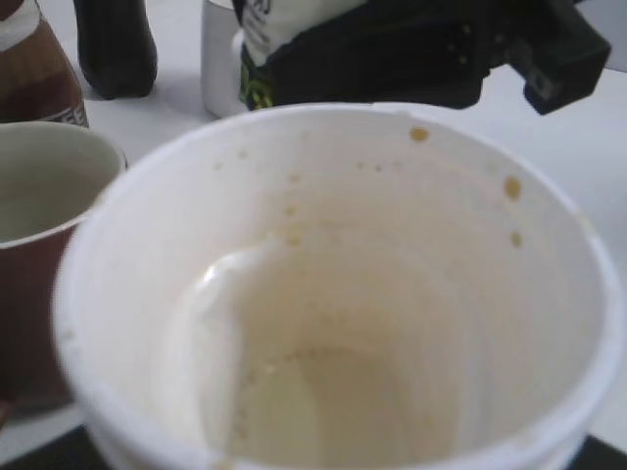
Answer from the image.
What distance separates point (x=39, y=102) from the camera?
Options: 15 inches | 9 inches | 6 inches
9 inches
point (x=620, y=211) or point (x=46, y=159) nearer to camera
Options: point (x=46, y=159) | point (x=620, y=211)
point (x=46, y=159)
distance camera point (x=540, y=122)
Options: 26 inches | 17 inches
17 inches
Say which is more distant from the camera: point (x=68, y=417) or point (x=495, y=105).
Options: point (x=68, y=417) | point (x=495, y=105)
point (x=495, y=105)
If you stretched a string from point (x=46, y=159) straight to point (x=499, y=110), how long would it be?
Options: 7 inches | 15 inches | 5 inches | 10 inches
15 inches
